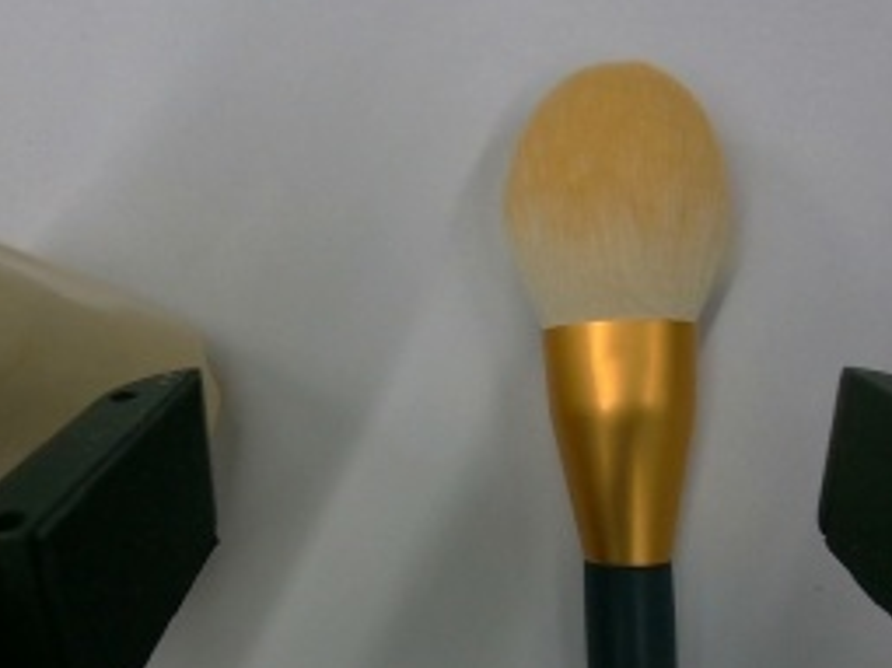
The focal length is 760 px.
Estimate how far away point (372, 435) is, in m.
0.17
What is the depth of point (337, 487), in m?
0.17
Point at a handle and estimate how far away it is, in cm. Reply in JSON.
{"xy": [631, 589], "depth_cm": 14.1}
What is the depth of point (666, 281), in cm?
13.8
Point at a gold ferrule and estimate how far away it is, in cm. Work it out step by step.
Location: (620, 361)
Endpoints: (619, 323), (619, 564)
Span in the image = 564 - 323 = 241 px
Actual span: about 4.5 cm
Distance from the camera = focal length * actual span / span in the image = 760 * 4.5 / 241 = 14.2 cm
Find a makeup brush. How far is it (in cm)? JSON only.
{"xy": [613, 197], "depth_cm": 13.9}
